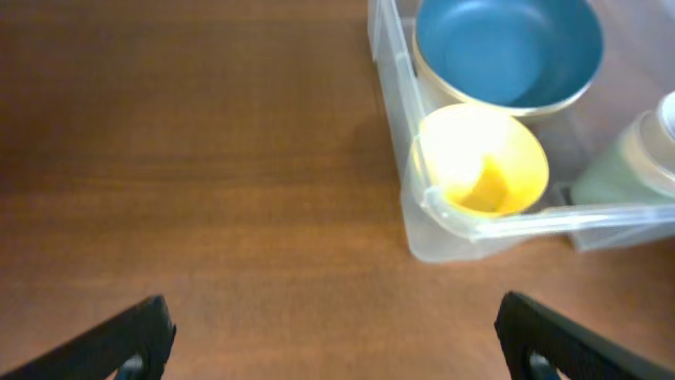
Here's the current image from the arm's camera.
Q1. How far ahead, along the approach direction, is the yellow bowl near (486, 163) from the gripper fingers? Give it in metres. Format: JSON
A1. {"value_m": 0.26}

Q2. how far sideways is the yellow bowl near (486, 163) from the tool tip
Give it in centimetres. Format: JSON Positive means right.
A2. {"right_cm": 16}

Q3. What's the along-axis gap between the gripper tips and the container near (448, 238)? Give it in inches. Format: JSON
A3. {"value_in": 5}

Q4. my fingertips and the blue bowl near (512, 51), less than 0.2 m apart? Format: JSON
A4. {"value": false}

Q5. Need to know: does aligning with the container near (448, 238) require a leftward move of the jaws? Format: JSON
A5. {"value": false}

